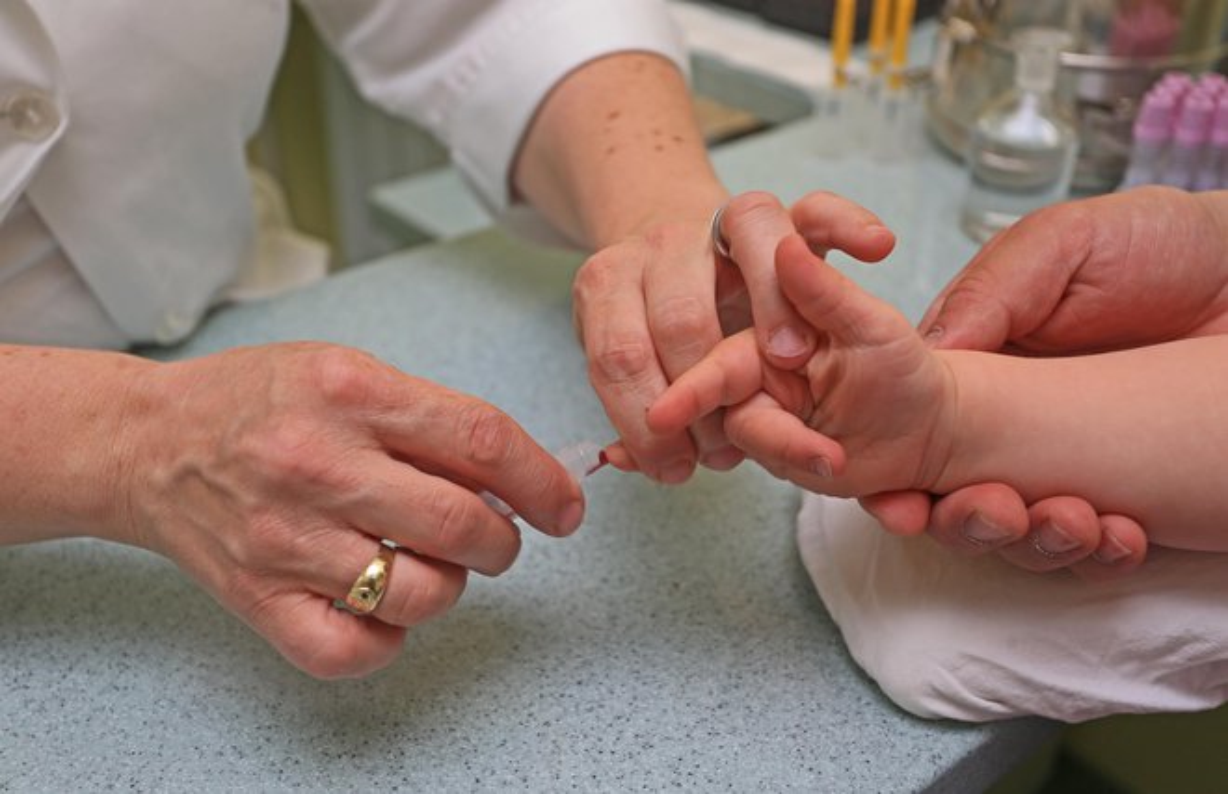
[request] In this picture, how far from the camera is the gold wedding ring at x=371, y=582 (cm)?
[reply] About 44.3 cm from the camera.
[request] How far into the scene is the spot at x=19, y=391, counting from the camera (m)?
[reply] Somewhere near 0.472 m.
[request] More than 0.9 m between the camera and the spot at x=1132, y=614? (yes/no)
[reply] No.
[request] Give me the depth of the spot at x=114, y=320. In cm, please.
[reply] 59.1 cm or so.
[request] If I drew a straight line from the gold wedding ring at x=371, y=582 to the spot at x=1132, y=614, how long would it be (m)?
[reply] Just about 0.199 m.
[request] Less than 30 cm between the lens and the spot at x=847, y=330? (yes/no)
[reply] No.
